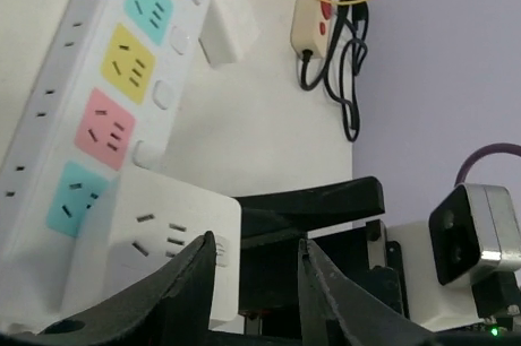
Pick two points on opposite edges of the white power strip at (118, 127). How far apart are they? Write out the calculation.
True span ~ 8.0 cm
Endpoints: (32, 92), (165, 146)
Span in pixels = sqrt((165 - 32)**2 + (146 - 92)**2) = 144 px
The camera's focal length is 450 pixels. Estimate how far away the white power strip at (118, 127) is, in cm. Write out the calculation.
Depth = focal length * true span / span in pixels = 450 * 8.0 / 144 = 25.0 cm
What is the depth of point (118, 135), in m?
0.244
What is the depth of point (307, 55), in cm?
53.0
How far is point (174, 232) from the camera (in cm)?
18.3
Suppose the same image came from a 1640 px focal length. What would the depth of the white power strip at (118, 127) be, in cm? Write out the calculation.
Depth = focal length * true span / span in pixels = 1640 * 8.0 / 144 = 91.1 cm
